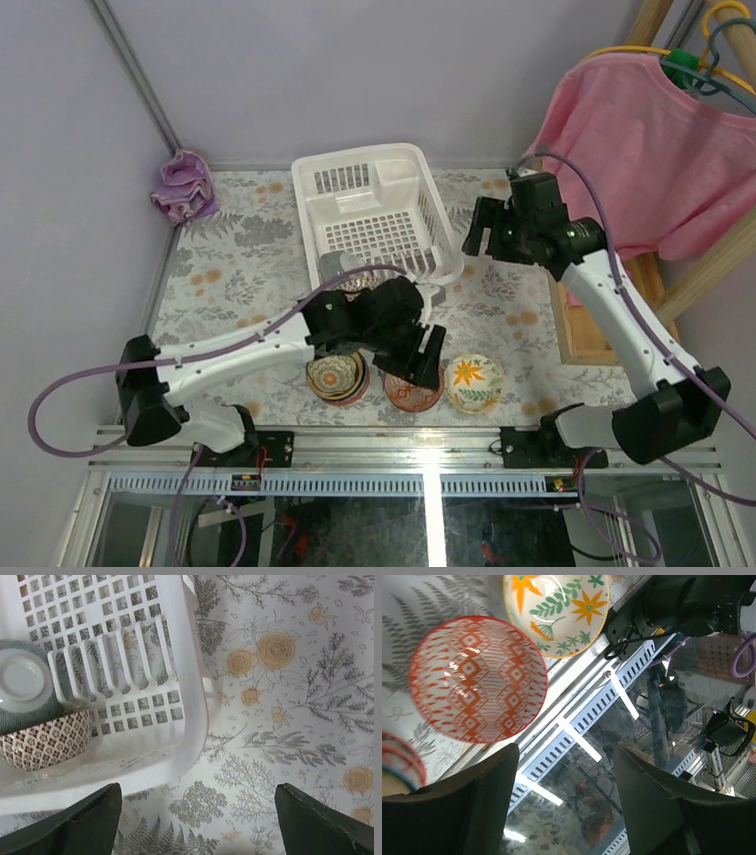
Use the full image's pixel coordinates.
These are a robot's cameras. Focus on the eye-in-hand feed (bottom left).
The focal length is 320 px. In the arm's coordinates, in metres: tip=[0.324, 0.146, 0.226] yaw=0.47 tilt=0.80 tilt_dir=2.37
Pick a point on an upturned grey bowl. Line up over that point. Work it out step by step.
Upturned grey bowl: pixel (13, 684)
Spot straight below the gripper: (264, 737)
Error right in the image ≈ -0.253 m
Error up in the image ≈ 0.060 m
Image right, in the arm's axes = (cos(yaw), sin(yaw)) = (cos(0.47), sin(0.47)) = (0.892, 0.453)
Image up, in the arm's axes = (-sin(yaw), cos(yaw)) = (-0.453, 0.892)
Move = error right · image right + error up · image up = -0.253 · (0.892, 0.453) + 0.060 · (-0.453, 0.892) = (-0.253, -0.061) m
Target = tip + move = (0.324, 0.146) + (-0.253, -0.061) = (0.071, 0.085) m
Length of the move = √((-0.253)² + (-0.061)²) = 0.260 m
Lined up before moving (within 0.02 m)? 0.260 ≥ 0.02, so no
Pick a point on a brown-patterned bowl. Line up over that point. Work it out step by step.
Brown-patterned bowl: pixel (43, 742)
Spot straight below the gripper: (264, 737)
Error right in the image ≈ -0.208 m
Error up in the image ≈ 0.000 m
Image right, in the arm's axes = (cos(yaw), sin(yaw)) = (cos(0.47), sin(0.47)) = (0.892, 0.453)
Image up, in the arm's axes = (-sin(yaw), cos(yaw)) = (-0.453, 0.892)
Move = error right · image right + error up · image up = -0.208 · (0.892, 0.453) + 0.000 · (-0.453, 0.892) = (-0.186, -0.094) m
Target = tip + move = (0.324, 0.146) + (-0.186, -0.094) = (0.138, 0.052) m
Length of the move = √((-0.186)² + (-0.094)²) = 0.208 m
Lined up before moving (within 0.02 m)? 0.208 ≥ 0.02, so no
